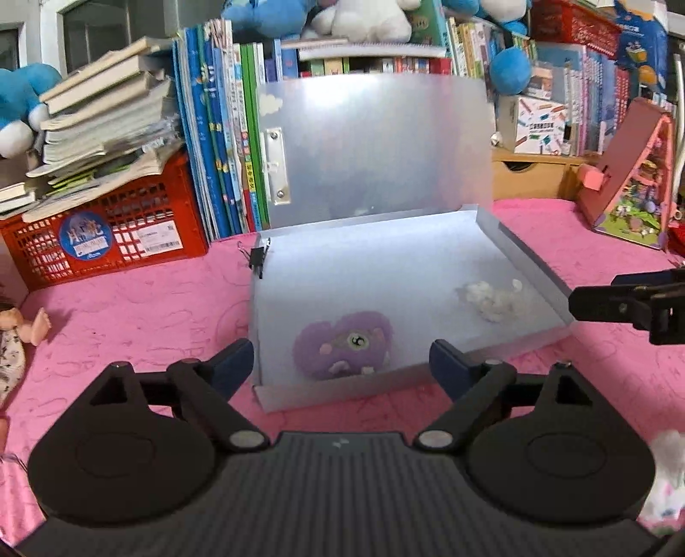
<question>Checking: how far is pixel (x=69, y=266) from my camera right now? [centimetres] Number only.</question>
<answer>36.7</answer>
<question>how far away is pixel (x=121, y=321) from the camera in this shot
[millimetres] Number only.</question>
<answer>302</answer>
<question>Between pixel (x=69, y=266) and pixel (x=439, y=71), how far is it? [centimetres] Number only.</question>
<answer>62.2</answer>
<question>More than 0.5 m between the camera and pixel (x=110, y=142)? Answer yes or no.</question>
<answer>No.</answer>
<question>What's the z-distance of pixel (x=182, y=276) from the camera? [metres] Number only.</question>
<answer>0.367</answer>
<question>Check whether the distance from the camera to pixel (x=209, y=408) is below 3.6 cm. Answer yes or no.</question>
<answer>No.</answer>
